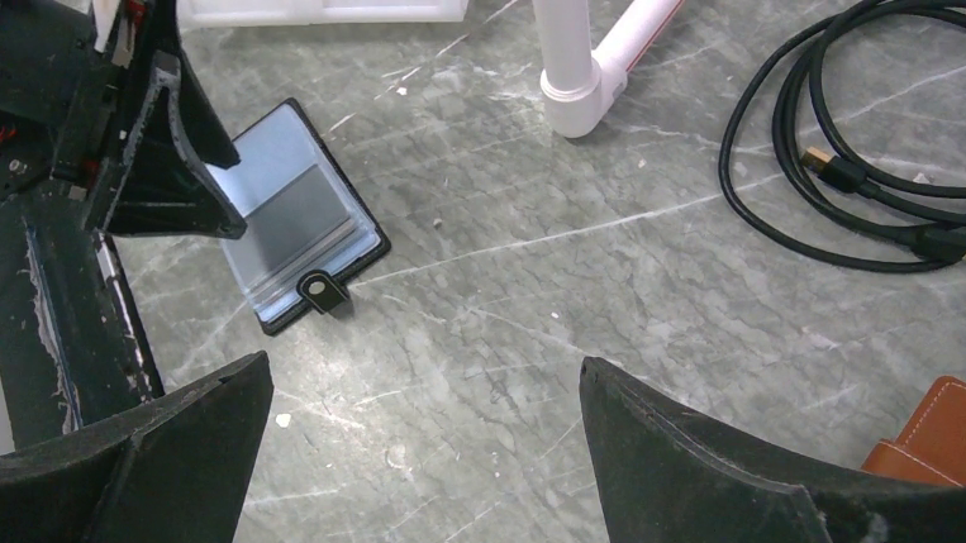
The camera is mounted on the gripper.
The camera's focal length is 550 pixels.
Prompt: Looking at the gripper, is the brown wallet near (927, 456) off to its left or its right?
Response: right

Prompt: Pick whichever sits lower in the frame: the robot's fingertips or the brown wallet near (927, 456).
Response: the brown wallet near (927, 456)

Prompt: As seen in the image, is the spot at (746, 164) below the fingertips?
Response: no

